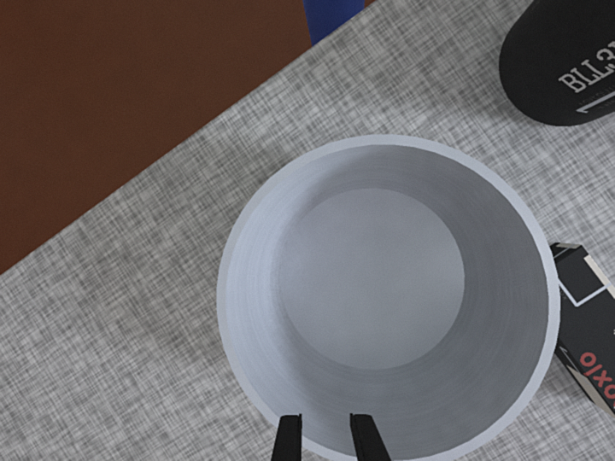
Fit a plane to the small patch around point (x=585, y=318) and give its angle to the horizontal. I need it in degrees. approx. 0 deg
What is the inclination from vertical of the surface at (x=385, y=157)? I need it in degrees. approx. 4 deg
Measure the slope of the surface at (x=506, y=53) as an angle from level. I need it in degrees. approx. 90 deg
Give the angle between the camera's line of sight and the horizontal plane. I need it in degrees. approx. 83 deg
